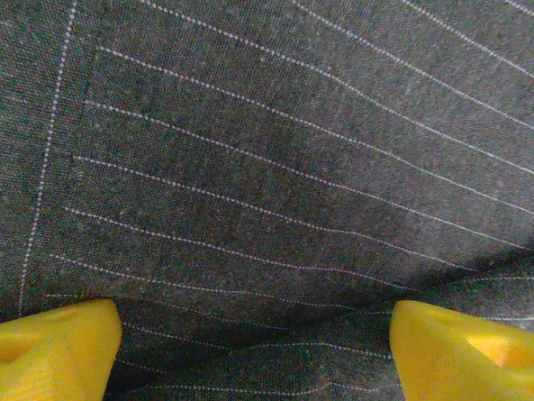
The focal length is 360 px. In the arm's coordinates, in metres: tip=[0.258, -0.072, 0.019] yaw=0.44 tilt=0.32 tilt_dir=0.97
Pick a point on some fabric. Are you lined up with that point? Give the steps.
Fabric: pixel (255, 155)
Spot straight below the gripper: (248, 305)
Offset right in the picture ≈ 0.001 m
Offset up in the picture ≈ 0.043 m
Picture right, in the arm's axes = (cos(yaw), sin(yaw)) = (cos(0.44), sin(0.44)) = (0.905, 0.426)
Picture up, in the arm's axes = (-sin(yaw), cos(yaw)) = (-0.426, 0.905)
Move = offset right · picture right + offset up · picture up = 0.001 · (0.905, 0.426) + 0.043 · (-0.426, 0.905) = (-0.017, 0.039) m
New position = tip + move = (0.258, -0.072) + (-0.017, 0.039) = (0.241, -0.033) m
Length of the move = √((-0.017)² + 0.039²) = 0.043 m
Lined up (within 0.02 m)? 0.043 ≥ 0.02, so no
